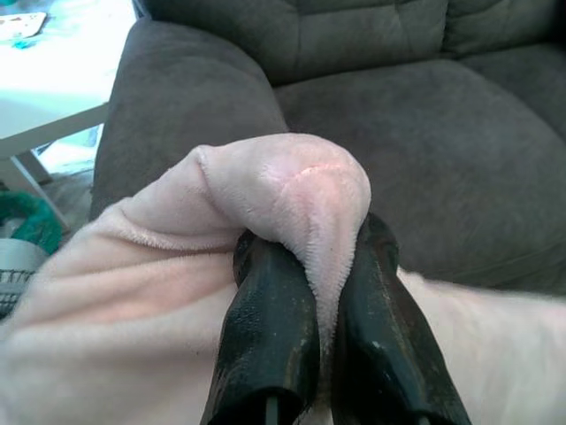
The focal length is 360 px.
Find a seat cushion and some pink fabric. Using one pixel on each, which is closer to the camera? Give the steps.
Seat cushion: pixel (464, 166), depth ≈ 56.1 cm
Pink fabric: pixel (109, 343), depth ≈ 9.9 cm
Compare the depths: 9.9 < 56.1
Closer: pink fabric
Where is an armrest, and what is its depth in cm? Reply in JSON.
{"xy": [189, 90], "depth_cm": 49.3}
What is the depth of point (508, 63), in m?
0.826
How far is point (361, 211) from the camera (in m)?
0.072
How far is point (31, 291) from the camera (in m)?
0.109
